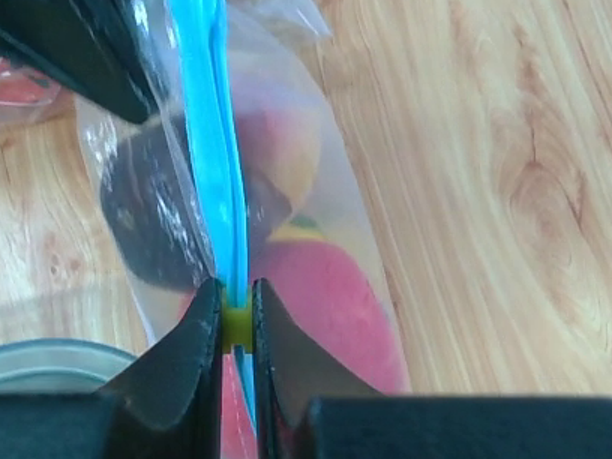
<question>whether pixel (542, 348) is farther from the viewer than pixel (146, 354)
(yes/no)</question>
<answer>Yes</answer>
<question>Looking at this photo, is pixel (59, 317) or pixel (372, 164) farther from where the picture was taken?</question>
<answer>Pixel (372, 164)</answer>
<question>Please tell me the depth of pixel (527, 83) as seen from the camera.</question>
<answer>Around 36.7 centimeters</answer>
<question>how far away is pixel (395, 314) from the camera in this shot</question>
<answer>Around 32.3 centimeters</answer>
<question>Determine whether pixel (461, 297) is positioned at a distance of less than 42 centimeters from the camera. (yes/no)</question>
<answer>Yes</answer>
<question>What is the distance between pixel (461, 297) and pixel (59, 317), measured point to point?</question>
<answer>Around 21.7 centimeters</answer>
